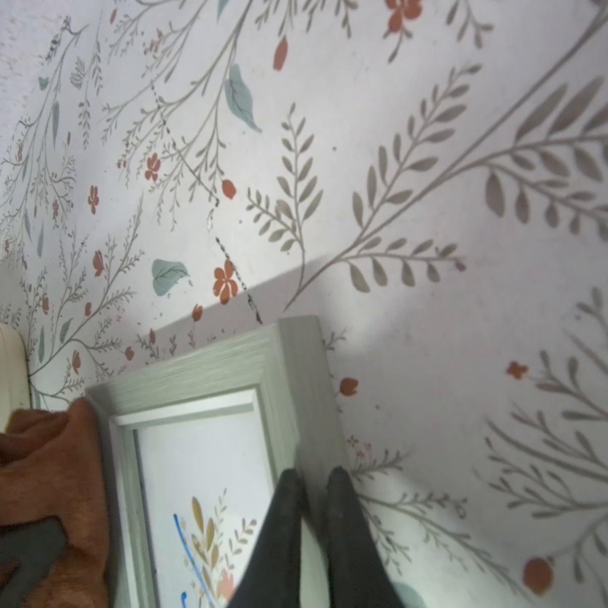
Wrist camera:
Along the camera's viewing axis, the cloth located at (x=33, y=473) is 140 millimeters out.
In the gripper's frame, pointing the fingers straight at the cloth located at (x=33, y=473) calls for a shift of 117 millimeters left and 36 millimeters down.
